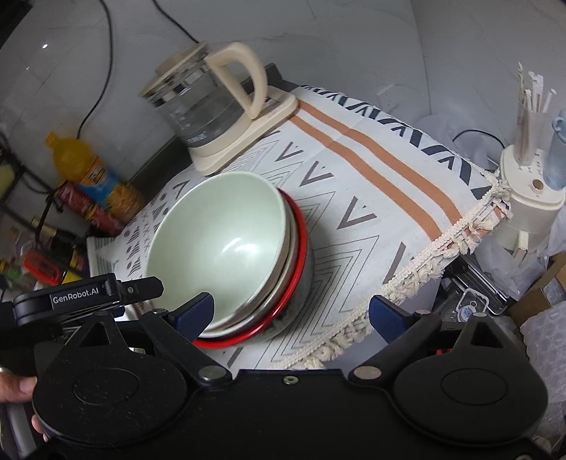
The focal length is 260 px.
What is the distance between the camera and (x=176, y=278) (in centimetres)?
23.8

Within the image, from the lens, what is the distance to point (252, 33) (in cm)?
47.1

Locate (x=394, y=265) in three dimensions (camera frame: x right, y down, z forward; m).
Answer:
(0.104, 0.031, 0.250)

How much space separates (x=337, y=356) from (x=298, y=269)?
0.125 meters

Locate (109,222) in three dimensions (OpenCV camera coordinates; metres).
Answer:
(-0.426, -0.026, 0.514)

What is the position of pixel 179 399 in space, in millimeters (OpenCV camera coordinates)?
(-24, 35, 44)

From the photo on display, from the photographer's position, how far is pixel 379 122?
0.337 meters

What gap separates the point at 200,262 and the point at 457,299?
0.724 metres

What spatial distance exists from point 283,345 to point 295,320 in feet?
0.094

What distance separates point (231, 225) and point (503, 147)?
975 millimetres

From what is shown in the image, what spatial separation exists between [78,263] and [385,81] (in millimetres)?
1000

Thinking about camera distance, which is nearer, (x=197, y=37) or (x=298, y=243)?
(x=298, y=243)

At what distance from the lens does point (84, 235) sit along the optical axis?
1.644 ft

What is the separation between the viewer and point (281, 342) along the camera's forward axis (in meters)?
0.257

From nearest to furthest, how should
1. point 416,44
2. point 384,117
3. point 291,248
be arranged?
point 291,248 < point 384,117 < point 416,44

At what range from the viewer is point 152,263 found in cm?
23.4

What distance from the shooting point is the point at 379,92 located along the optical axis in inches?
29.58

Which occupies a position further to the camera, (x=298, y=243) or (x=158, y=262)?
(x=158, y=262)

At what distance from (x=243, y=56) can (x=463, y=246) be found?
0.392 meters

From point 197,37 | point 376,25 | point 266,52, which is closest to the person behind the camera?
point 197,37

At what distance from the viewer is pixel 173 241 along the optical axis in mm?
257

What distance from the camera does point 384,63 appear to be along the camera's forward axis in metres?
0.681

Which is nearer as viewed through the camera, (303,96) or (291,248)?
(291,248)
